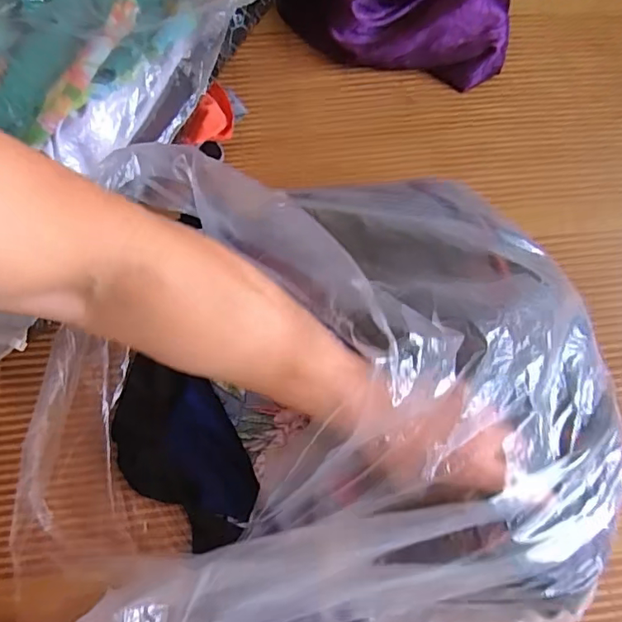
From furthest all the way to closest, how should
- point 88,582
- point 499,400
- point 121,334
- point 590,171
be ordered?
point 590,171 > point 88,582 > point 499,400 > point 121,334

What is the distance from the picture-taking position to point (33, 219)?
0.199m

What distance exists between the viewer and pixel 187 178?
370mm

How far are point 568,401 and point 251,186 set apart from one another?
0.902ft

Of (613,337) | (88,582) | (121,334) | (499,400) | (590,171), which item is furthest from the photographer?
(590,171)

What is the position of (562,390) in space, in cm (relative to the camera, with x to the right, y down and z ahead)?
(18.0, 5.9, 41.5)

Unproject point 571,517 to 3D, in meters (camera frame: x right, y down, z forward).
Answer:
(0.170, 0.138, 0.374)

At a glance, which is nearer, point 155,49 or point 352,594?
point 352,594

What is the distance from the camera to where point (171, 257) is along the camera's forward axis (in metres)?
0.245

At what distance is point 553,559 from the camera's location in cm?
36.4

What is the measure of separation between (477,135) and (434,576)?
481 millimetres

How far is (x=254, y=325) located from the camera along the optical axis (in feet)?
0.899

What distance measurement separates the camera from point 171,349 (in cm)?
26.5

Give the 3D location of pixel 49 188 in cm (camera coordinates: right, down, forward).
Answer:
(-10.6, -4.9, 20.9)

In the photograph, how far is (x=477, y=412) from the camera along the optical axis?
0.334 meters

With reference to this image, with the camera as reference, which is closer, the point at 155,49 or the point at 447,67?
the point at 155,49

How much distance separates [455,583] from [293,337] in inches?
8.00

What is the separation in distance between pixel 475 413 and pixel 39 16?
486 millimetres

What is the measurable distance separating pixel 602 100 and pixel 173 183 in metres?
0.548

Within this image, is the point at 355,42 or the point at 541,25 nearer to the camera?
the point at 355,42

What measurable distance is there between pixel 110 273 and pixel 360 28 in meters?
0.526

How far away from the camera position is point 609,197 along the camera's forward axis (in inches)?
24.42

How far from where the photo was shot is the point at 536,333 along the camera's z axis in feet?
1.180
